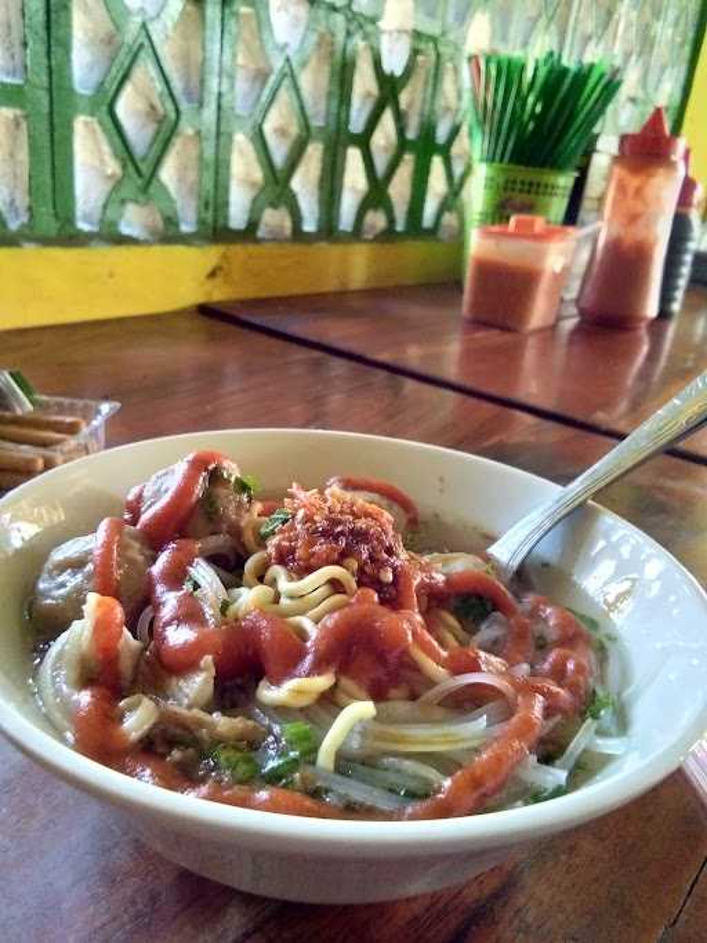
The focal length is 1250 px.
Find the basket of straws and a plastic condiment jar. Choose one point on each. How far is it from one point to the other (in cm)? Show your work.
Basket of straws: pixel (530, 133), depth ≈ 111.8 cm
Plastic condiment jar: pixel (635, 227), depth ≈ 114.1 cm
Offset across the image ≈ 12.7 cm
Depth offset = 114.1 − 111.8 = 2.3 cm
Straight-line distance = √(offset across the image² + depth offset²) = √(12.7² + 2.3²) = 12.9 cm
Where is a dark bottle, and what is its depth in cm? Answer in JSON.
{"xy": [681, 246], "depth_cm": 122.6}
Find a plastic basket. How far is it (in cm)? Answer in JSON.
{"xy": [514, 195], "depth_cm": 114.5}
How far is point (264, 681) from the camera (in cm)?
59.8
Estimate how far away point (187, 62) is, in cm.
98.1
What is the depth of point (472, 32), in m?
1.220
